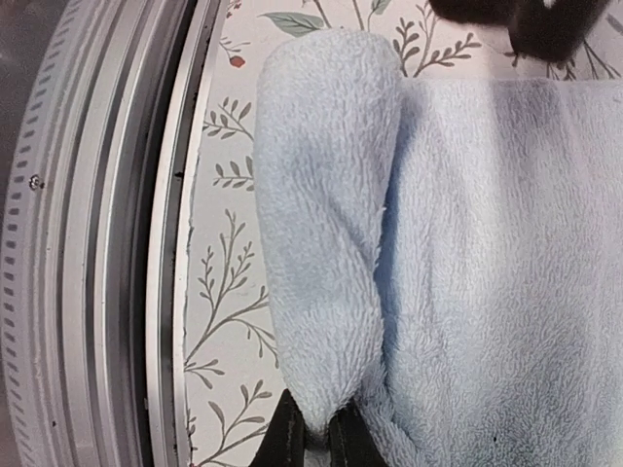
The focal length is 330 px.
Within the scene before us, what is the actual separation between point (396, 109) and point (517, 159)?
48 mm

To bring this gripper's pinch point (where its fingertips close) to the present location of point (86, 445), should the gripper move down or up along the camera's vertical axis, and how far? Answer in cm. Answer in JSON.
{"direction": "down", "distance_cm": 7.4}

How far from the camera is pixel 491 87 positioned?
0.102m

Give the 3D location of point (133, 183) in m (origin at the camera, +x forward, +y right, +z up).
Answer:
(0.154, -0.093, 0.025)

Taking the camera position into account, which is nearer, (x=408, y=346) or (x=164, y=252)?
(x=408, y=346)

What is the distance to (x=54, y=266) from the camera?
14.9 centimetres

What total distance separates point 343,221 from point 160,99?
0.142 metres

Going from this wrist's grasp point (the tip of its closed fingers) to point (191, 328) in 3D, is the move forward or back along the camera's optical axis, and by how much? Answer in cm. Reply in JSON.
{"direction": "forward", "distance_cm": 3.3}

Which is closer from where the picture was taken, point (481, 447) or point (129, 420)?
point (481, 447)

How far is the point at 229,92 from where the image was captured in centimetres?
13.5

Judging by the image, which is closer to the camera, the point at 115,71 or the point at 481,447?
the point at 481,447

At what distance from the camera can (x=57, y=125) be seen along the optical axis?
160 millimetres

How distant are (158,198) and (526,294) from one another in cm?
16.7

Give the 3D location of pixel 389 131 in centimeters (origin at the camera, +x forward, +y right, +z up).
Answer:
(8.8, 2.1, 2.8)

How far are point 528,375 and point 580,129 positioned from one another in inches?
3.55

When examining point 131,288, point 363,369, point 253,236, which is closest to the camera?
point 363,369

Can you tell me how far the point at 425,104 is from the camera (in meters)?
0.103

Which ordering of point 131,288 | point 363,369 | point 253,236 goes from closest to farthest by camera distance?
point 363,369
point 253,236
point 131,288

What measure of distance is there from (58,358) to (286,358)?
0.159 m

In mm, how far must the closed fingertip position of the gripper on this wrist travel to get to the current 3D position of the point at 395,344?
30

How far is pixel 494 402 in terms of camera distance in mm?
88

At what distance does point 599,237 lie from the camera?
8.5 cm

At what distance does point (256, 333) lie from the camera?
121 millimetres

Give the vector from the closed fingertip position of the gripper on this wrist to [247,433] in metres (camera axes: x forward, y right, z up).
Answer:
(0.024, -0.028, -0.031)

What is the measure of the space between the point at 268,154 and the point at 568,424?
13.5cm

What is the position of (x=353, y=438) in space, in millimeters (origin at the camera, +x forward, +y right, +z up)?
(65, 9, -47)

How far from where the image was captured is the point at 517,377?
0.087m
